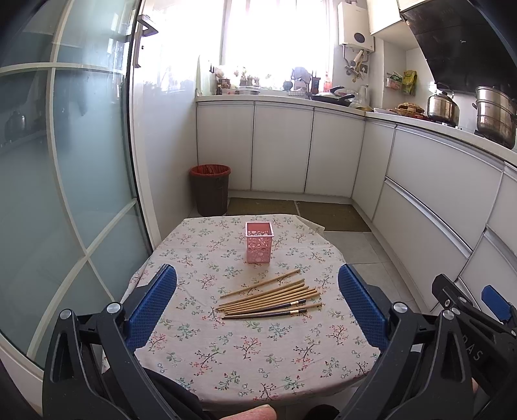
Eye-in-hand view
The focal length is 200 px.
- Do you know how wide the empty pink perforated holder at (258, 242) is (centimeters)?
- 7.0 cm.
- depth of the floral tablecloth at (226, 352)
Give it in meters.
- 0.328 m.
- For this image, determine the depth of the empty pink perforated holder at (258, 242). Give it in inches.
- 21.5 in.
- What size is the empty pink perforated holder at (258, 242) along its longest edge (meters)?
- 0.126 m.
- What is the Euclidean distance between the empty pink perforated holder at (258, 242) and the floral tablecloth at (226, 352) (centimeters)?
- 30.3 cm.
